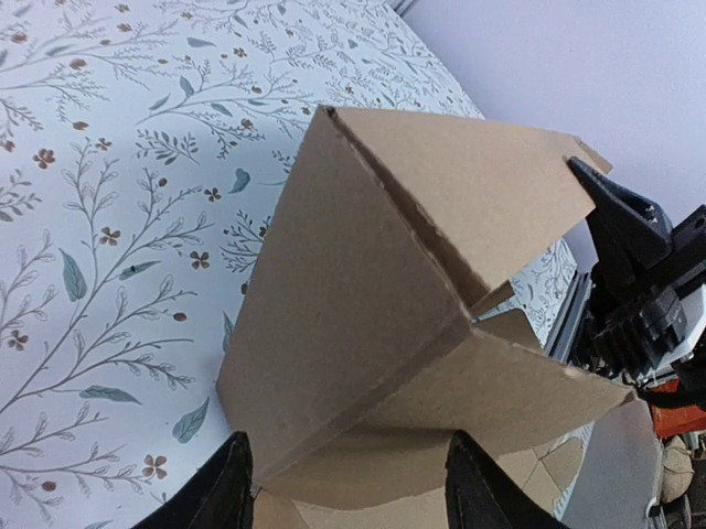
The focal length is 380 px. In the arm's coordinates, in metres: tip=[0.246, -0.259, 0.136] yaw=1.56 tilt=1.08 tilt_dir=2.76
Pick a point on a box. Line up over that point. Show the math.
Box: pixel (359, 360)
Spot straight below the gripper: (217, 449)
Error right in the image ≈ -0.011 m, ignoring height (the point only appears right of the landing spot because of the viewpoint)
Error up in the image ≈ 0.021 m
Image right, in the arm's axes = (cos(yaw), sin(yaw)) = (cos(1.56), sin(1.56)) = (0.011, 1.000)
Image up, in the arm's axes = (-sin(yaw), cos(yaw)) = (-1.000, 0.011)
Move = error right × image right + error up × image up = -0.011 × (0.011, 1.000) + 0.021 × (-1.000, 0.011) = (-0.021, -0.011) m
Target = tip + move = (0.246, -0.259) + (-0.021, -0.011) = (0.225, -0.270) m
Length of the move = √((-0.021)² + (-0.011)²) = 0.024 m
Lined up already (within 0.02 m)? 0.024 ≥ 0.02, so no
